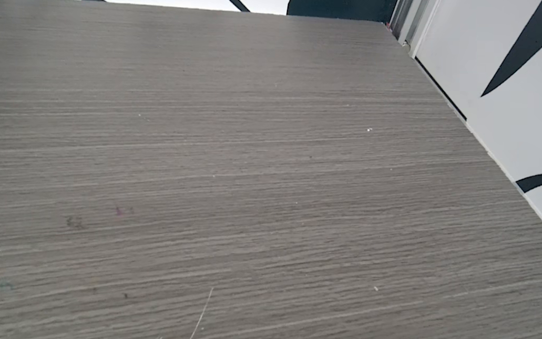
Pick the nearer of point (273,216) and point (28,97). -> point (273,216)
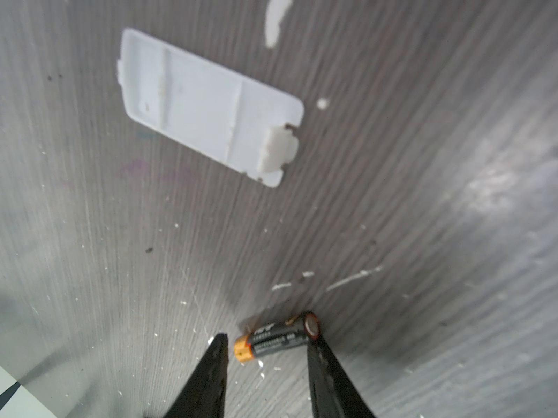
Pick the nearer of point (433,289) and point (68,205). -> point (433,289)
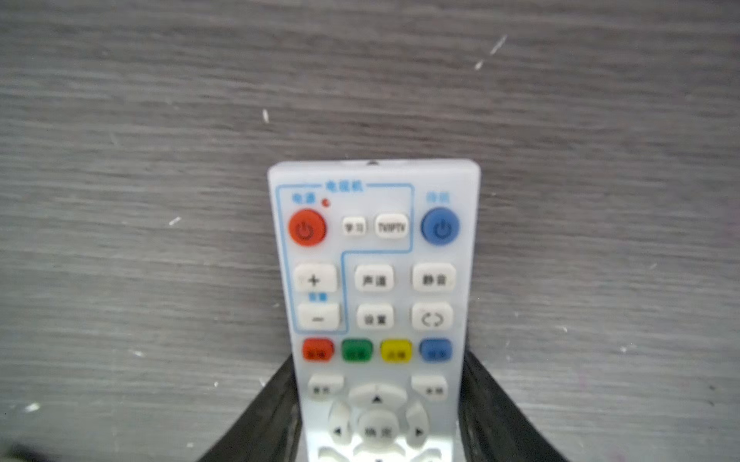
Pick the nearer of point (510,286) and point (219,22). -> point (219,22)
